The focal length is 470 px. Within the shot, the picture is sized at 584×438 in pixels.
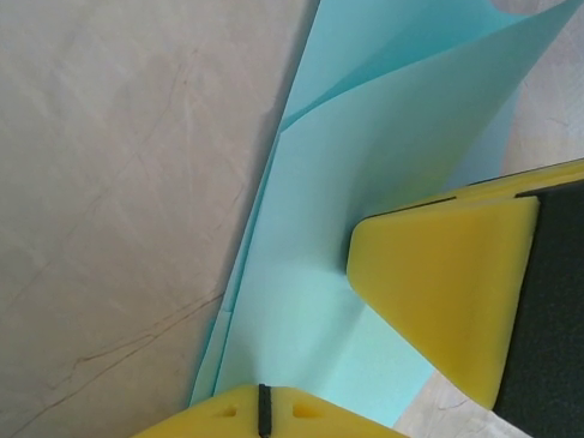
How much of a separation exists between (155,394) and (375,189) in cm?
6.3

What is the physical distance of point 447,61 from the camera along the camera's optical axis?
0.121 m

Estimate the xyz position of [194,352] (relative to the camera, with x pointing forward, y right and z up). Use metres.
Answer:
(0.082, -0.017, -0.024)

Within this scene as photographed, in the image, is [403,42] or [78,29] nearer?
[78,29]

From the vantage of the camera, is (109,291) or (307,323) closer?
(109,291)

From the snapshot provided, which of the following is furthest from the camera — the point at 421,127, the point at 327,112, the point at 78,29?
the point at 421,127

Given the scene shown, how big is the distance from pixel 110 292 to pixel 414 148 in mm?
78

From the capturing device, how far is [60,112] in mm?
61

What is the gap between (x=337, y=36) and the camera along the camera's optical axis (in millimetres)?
95

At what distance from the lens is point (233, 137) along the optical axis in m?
0.081

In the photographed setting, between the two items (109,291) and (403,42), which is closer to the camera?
(109,291)

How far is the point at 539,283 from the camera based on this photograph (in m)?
0.068

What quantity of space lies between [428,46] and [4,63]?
93mm

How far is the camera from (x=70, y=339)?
0.066 meters

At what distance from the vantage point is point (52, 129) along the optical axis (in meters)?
0.061

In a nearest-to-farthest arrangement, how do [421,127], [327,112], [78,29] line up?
[78,29] < [327,112] < [421,127]

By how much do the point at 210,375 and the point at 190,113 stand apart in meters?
0.047

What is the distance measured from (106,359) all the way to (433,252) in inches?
2.22

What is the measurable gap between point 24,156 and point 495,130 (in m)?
0.134

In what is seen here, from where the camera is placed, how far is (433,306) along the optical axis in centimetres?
8.2

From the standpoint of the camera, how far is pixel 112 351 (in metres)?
0.071

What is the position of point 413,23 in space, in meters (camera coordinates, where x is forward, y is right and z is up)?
(0.111, 0.028, 0.045)

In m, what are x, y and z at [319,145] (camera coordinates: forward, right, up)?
(0.094, 0.005, 0.014)
